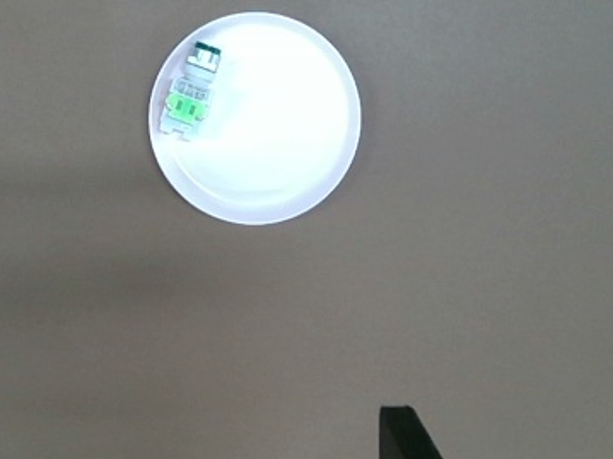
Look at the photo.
- If I'm looking through this camera, how far away is pixel (366, 243)? [metres] Answer in JSON.
- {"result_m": 0.617}
- Could you estimate how much farther pixel (362, 391) is from the camera than pixel (251, 17)? [metres] Answer in JSON.
- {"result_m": 0.092}
- How far is pixel (342, 40) from where the picture was taken? [metres] Answer in JSON.
- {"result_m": 0.576}
- Checking: how far is pixel (429, 127) from my camera right now? [metres] Answer in JSON.
- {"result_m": 0.599}
- What is the distance between the camera and pixel (419, 220)? [metres] Answer in JSON.
- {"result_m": 0.617}
- i need the depth for pixel (514, 306)
[metres] Answer in JSON.
- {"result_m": 0.642}
